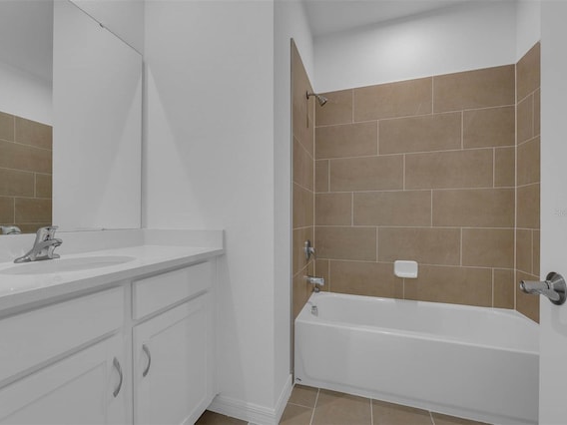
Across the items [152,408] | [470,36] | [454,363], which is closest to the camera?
[152,408]

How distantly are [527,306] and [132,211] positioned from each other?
255 cm

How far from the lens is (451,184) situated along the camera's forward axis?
7.22 feet

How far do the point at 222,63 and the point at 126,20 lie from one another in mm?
650

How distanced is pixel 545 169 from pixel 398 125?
172 cm

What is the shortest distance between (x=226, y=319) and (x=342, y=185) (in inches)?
56.7

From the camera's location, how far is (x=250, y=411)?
1484 mm

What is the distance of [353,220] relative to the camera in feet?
7.89

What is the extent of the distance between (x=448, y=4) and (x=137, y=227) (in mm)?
2662

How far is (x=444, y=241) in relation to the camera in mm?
2227

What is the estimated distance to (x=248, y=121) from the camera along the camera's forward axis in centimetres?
149

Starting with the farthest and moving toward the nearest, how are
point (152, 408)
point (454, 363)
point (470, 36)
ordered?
point (470, 36) → point (454, 363) → point (152, 408)

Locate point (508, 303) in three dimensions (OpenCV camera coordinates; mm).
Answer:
(1570, 640, 2105)

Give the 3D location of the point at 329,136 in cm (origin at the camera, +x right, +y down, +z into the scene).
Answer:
(39, -64, 246)

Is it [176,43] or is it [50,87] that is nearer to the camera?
[50,87]

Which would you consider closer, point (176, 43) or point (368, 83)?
point (176, 43)

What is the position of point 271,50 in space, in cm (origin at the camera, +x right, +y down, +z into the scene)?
(-7, -81, 145)

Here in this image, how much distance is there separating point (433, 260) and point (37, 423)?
2347 millimetres

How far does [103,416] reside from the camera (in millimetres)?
884

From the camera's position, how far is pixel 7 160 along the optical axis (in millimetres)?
1108

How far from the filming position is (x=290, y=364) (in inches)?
72.0

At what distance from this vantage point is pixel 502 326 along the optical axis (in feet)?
6.62
